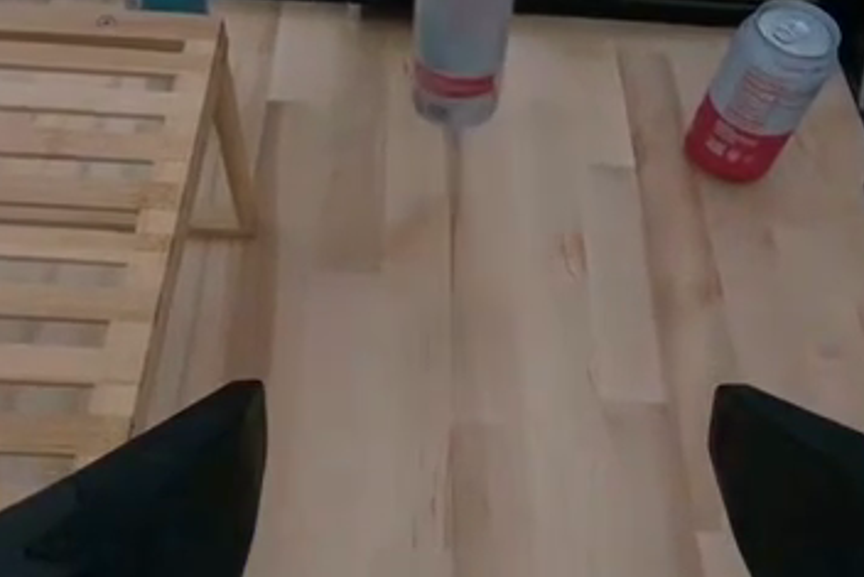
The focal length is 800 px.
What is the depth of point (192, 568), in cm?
7.8
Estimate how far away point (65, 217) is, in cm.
33.1
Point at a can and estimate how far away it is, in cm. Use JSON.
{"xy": [781, 60], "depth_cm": 49.1}
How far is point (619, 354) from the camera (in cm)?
50.3
